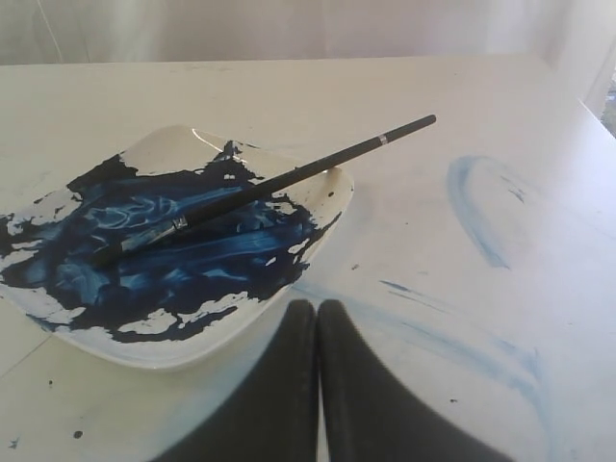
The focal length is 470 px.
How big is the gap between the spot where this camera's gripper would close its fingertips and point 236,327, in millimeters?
180

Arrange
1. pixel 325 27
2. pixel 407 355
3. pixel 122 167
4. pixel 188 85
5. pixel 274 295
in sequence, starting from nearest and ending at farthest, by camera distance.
1. pixel 407 355
2. pixel 274 295
3. pixel 122 167
4. pixel 188 85
5. pixel 325 27

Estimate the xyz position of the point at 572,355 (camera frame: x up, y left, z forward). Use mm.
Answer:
(-85, -157, 283)

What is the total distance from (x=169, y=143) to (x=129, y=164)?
44mm

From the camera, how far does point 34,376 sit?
286mm

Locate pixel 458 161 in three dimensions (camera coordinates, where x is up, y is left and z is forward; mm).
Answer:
(49, -147, 460)

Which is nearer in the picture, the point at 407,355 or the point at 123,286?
the point at 407,355

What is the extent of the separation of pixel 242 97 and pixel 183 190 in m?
0.213

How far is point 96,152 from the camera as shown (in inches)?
19.81

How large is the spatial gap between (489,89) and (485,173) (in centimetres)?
20.1

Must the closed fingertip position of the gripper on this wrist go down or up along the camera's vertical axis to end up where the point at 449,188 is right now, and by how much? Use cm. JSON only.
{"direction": "up", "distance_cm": 5.4}

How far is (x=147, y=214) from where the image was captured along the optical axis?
405 millimetres

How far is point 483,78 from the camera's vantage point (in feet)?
2.030

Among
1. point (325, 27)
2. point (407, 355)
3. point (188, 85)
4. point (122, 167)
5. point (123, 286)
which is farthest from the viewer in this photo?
point (325, 27)

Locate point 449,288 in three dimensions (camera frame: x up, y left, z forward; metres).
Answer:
(-0.053, -0.099, 0.328)

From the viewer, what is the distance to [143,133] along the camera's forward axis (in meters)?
0.535

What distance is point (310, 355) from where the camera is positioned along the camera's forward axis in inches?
3.66

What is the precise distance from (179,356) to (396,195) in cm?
23.1

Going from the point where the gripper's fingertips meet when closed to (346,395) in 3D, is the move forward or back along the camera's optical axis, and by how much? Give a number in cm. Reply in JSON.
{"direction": "back", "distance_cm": 4.4}

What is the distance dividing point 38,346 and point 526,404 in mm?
294

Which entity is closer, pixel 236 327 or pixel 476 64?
pixel 236 327

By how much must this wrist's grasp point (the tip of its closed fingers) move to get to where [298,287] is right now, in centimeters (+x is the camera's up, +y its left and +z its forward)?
(-2.0, 0.7, 21.5)

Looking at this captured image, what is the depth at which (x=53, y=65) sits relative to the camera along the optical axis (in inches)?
28.32

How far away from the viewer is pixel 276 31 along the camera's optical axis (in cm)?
75.5

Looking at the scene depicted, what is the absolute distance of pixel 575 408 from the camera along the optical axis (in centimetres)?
25.7

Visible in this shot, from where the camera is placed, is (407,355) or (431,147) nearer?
(407,355)

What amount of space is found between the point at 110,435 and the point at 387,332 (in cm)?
16.8
